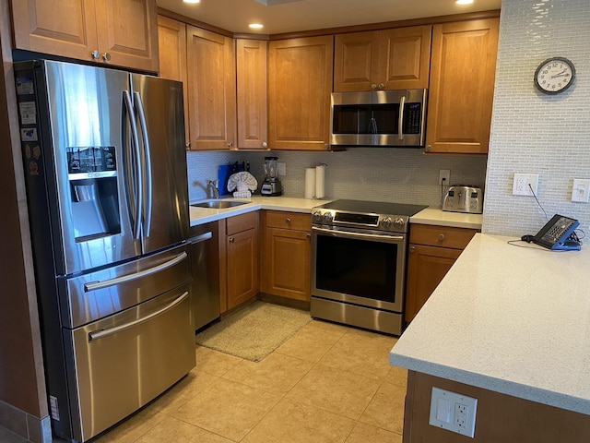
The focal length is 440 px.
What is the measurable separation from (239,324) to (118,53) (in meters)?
2.04

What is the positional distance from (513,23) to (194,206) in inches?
96.8

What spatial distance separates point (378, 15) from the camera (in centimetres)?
295

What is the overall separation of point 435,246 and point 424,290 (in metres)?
0.32

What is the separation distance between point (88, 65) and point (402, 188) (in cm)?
241

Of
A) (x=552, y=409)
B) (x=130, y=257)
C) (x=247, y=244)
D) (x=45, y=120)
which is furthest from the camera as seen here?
(x=247, y=244)

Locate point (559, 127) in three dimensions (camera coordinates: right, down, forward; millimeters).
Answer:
(1311, -464, 2168)

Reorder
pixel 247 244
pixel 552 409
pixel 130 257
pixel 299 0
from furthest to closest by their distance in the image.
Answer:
pixel 247 244
pixel 299 0
pixel 130 257
pixel 552 409

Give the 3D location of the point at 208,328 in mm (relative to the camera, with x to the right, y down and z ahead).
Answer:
(-641, 792, 3250)

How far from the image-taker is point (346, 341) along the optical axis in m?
3.10

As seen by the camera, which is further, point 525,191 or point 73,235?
point 525,191

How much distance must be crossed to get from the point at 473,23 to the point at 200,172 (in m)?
2.30

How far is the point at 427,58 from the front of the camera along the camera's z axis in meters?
3.02

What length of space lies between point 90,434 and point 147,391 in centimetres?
33

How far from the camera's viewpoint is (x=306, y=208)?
11.0ft

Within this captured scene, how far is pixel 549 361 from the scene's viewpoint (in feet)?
3.50

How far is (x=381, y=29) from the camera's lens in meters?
3.12

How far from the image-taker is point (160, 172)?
2.17 meters

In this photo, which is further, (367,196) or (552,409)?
(367,196)

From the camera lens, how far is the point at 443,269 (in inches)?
116

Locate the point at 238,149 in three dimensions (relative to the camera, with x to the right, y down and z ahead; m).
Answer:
(-0.46, -0.59, 3.57)

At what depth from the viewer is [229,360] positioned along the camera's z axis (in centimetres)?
279
